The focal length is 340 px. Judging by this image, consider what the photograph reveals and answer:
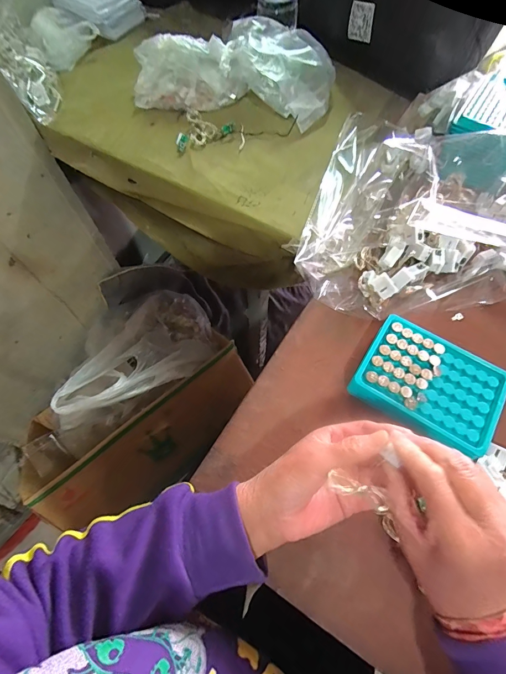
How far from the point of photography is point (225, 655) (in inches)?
10.76

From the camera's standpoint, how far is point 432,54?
0.45 meters

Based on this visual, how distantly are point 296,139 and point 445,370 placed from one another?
377 millimetres

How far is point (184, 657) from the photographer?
24.0 centimetres

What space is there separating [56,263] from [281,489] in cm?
62.3

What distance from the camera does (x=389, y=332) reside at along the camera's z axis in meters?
0.37

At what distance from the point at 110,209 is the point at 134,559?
3.225 ft

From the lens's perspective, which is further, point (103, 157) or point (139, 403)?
point (139, 403)

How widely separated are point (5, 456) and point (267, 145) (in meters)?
1.16

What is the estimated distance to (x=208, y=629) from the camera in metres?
0.29

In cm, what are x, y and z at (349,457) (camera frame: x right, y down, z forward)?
(7.4, 9.2, 26.2)

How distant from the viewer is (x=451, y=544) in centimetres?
20.5

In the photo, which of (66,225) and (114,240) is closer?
(66,225)

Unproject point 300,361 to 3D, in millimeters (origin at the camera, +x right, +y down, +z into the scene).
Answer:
(53, 27, 386)

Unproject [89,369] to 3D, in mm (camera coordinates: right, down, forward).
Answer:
(-244, 50, 510)

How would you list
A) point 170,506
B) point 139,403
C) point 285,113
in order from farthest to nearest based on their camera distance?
point 139,403, point 285,113, point 170,506

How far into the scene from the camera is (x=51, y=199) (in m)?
0.62

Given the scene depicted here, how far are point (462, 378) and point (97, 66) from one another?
2.561ft

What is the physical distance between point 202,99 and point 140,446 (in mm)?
582

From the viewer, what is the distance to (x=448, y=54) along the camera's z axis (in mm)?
463

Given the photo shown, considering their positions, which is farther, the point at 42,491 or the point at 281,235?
the point at 42,491

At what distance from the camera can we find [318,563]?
0.980 feet

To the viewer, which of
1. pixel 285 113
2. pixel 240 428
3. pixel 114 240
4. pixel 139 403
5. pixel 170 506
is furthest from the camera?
pixel 114 240
